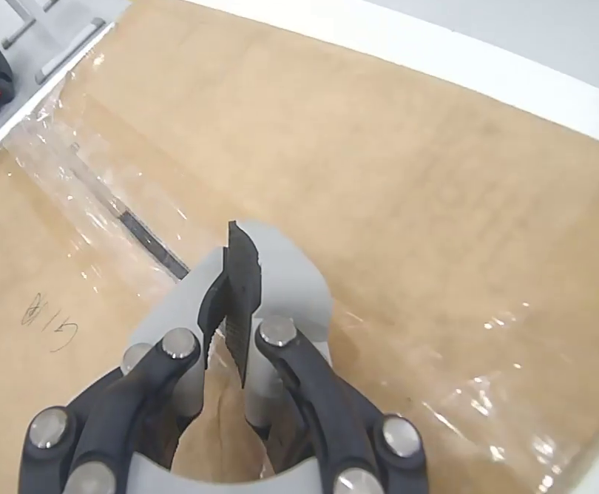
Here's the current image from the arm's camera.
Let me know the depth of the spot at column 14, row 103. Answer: 157.6 cm
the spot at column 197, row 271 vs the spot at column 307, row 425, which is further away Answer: the spot at column 197, row 271
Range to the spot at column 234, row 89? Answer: 17.1 cm
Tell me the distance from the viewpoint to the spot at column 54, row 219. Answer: 17.0 cm
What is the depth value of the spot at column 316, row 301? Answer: 9.6 cm
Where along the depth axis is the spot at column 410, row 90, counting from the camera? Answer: 14.3 cm
